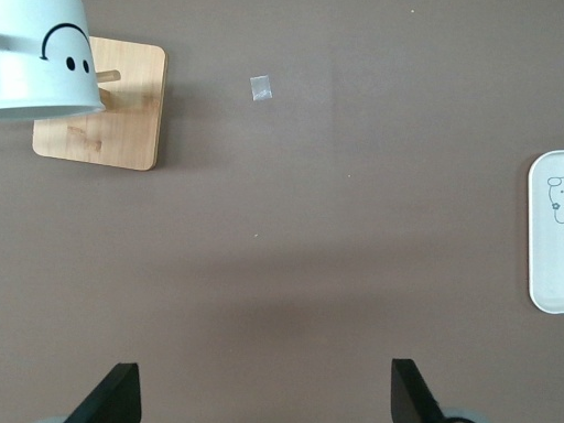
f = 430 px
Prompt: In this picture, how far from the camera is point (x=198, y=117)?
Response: Approx. 56.1 cm.

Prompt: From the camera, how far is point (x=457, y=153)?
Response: Approx. 55.2 cm.

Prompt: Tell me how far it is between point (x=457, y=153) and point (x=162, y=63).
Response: Approx. 39.9 cm.

